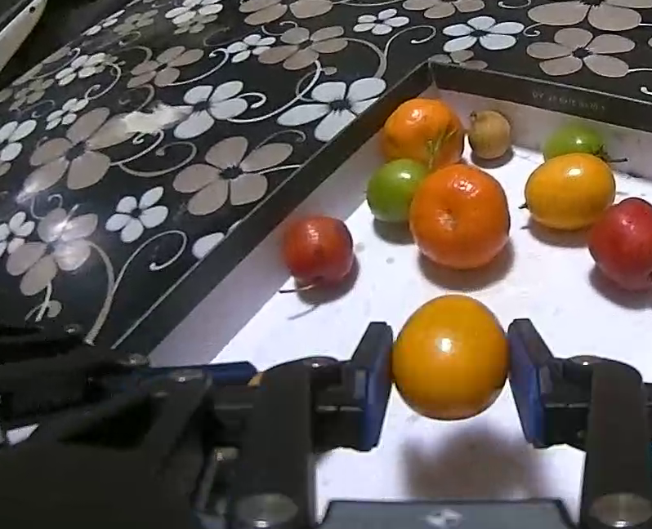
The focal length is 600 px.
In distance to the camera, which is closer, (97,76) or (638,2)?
(638,2)

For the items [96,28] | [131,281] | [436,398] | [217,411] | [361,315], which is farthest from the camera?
[96,28]

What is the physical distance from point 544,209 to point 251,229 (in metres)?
0.123

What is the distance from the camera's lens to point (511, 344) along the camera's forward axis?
132 mm

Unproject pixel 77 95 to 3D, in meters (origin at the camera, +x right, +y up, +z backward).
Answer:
(-0.231, 0.143, -0.503)

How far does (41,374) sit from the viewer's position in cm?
17.4

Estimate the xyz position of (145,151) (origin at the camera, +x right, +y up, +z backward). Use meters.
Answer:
(-0.126, 0.073, -0.399)

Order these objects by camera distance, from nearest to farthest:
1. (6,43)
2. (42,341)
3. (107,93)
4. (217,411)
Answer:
(217,411), (42,341), (107,93), (6,43)

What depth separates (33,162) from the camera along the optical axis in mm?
439

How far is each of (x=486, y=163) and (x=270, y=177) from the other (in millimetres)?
122

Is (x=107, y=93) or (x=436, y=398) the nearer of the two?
(x=436, y=398)

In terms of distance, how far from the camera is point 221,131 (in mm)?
389

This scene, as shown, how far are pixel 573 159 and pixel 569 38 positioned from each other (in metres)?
0.181

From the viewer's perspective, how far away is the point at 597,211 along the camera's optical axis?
0.230 metres

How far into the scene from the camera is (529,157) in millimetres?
290

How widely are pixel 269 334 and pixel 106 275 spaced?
11.7cm

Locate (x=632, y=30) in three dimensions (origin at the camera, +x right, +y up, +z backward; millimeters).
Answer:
(208, 160, -356)

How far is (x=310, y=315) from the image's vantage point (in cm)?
26.2

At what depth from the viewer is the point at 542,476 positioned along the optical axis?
0.599 feet

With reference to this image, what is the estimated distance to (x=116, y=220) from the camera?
35.3 cm

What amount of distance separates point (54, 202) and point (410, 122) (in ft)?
0.839

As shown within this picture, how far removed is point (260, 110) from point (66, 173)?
0.497ft

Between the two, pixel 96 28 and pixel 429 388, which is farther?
pixel 96 28
